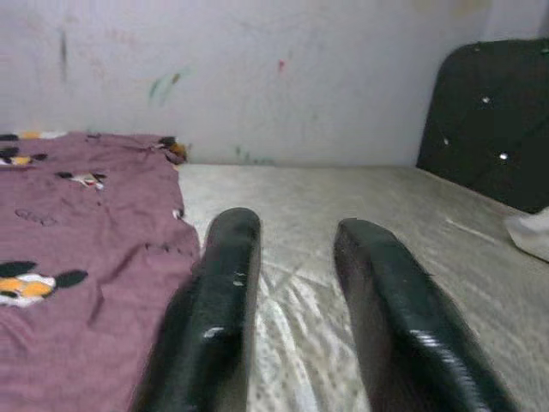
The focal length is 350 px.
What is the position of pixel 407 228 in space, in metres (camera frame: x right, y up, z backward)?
(0.348, -0.065, -0.927)

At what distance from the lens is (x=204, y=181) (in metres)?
1.119

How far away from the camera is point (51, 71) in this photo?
3.575ft

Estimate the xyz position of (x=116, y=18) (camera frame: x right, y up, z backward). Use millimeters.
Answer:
(-513, 593, -1098)

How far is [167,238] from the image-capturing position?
0.689 metres

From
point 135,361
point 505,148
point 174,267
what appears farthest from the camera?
point 505,148

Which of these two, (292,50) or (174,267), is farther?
(292,50)

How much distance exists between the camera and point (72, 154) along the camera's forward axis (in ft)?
3.425

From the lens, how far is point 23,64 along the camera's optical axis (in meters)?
1.061

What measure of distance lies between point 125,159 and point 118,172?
0.103m

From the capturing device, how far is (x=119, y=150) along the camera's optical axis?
113.5 centimetres

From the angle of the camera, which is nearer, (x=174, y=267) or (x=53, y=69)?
(x=174, y=267)

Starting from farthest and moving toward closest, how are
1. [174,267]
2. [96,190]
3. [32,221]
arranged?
[96,190] → [32,221] → [174,267]

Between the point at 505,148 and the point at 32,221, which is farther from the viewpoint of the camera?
the point at 505,148

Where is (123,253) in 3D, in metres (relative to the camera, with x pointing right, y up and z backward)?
(-0.270, -0.087, -0.609)

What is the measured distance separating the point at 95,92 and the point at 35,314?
0.906m

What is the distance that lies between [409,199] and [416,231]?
0.912ft

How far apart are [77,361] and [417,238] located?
76.1 centimetres

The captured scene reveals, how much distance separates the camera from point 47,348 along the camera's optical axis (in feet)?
1.343

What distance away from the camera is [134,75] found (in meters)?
1.170

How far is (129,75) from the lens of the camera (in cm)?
116.6

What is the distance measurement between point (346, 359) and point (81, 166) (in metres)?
0.895

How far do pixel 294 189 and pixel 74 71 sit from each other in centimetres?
80.7
